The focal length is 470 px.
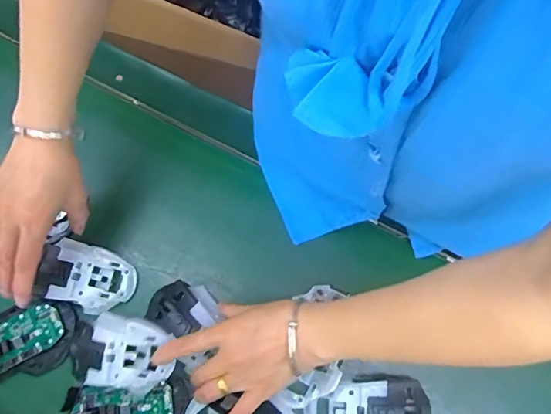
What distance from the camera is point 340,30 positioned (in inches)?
7.96

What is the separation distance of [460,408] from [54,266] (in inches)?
17.04

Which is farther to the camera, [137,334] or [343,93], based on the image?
[137,334]

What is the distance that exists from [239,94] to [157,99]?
0.118m

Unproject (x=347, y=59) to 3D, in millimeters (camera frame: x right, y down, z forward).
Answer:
(33, -67, 210)

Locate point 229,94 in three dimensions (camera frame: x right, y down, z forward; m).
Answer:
(-0.063, -0.153, 0.634)

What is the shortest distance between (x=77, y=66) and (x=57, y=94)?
0.098 feet

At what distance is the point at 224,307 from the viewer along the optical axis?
1.509 feet

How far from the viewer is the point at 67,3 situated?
36.7 centimetres

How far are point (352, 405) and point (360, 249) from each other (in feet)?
0.519

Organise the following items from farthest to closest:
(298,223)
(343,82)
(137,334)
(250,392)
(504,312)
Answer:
1. (298,223)
2. (137,334)
3. (250,392)
4. (504,312)
5. (343,82)

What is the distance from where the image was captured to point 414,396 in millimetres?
447

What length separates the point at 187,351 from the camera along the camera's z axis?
418 millimetres

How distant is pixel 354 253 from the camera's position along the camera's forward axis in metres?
0.502

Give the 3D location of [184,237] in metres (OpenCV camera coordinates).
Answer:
(-0.104, 0.035, 0.527)

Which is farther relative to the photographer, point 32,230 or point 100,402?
point 100,402

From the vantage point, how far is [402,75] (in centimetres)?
20.1

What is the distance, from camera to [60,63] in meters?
0.389

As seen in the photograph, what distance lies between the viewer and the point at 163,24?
579 mm

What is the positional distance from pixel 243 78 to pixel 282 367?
38.8 cm

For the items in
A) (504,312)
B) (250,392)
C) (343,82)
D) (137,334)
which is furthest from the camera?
(137,334)

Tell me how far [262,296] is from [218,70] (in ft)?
1.026

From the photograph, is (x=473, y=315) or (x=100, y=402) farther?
(x=100, y=402)
